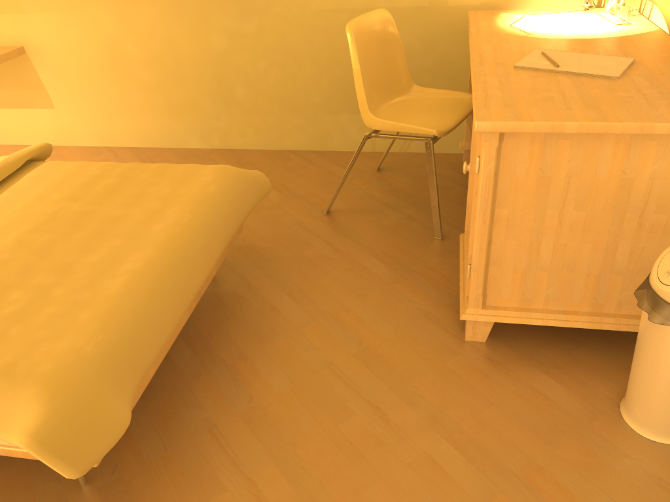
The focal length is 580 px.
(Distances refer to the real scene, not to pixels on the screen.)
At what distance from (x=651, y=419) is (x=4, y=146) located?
360 cm

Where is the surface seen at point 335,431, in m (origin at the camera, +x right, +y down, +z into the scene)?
(0.00, 0.48, 1.54)

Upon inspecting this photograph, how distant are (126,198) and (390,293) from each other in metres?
0.93

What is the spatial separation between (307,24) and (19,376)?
2.20m

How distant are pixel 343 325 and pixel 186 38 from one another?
1.87m

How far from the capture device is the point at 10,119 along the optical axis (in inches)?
134

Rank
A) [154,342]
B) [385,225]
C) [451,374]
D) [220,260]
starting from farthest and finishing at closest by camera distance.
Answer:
[385,225] > [220,260] > [451,374] > [154,342]

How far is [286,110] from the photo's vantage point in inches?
121

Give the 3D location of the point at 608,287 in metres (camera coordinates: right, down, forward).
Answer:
(0.77, 0.10, 1.64)

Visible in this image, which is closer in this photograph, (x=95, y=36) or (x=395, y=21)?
(x=395, y=21)

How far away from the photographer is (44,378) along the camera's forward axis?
1.16 metres

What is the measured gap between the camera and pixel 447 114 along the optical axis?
2.31 m

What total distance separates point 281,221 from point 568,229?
1285 millimetres

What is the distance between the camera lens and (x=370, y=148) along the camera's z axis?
3106 millimetres

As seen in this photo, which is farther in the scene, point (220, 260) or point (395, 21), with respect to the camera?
point (395, 21)

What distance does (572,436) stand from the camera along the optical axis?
1.48 m

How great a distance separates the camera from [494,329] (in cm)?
185

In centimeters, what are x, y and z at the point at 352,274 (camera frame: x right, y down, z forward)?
(7, 9, 215)

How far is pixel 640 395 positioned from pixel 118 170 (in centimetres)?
174

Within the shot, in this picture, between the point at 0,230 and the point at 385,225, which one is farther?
the point at 385,225

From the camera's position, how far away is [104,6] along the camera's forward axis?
2.95 m

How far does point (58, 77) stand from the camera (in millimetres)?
3211

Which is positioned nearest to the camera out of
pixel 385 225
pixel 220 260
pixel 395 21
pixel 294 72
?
pixel 220 260
